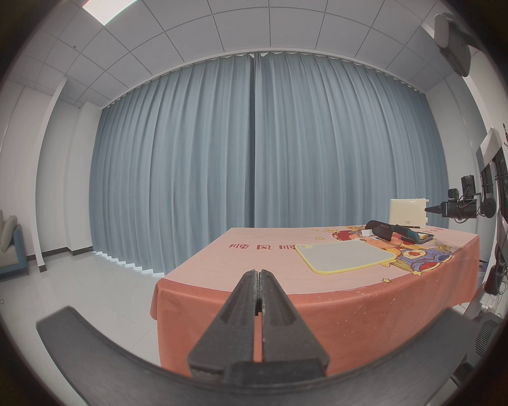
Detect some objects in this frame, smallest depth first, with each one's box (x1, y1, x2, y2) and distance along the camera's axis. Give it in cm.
1. yellow-edged cutting board: [295, 240, 396, 275]; 31.7 cm
2. blue curtain: [89, 55, 253, 273]; 135.3 cm

